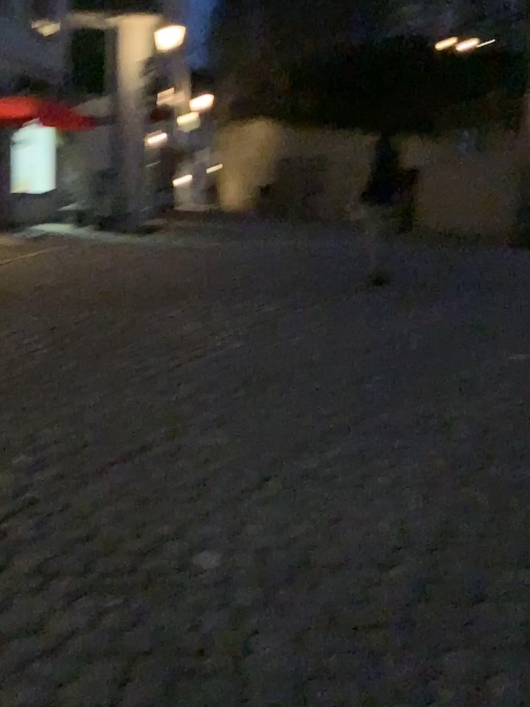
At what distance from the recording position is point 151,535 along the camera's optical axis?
321 centimetres

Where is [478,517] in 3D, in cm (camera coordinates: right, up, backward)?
(75, -58, -337)

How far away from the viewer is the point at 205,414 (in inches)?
185

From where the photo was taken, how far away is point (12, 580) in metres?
2.87

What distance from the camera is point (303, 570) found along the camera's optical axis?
2.93m

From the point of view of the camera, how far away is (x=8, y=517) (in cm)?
337

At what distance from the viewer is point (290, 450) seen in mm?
4119

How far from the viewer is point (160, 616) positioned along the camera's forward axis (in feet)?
8.69

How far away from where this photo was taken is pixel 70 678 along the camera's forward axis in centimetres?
233

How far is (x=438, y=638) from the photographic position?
99.6 inches
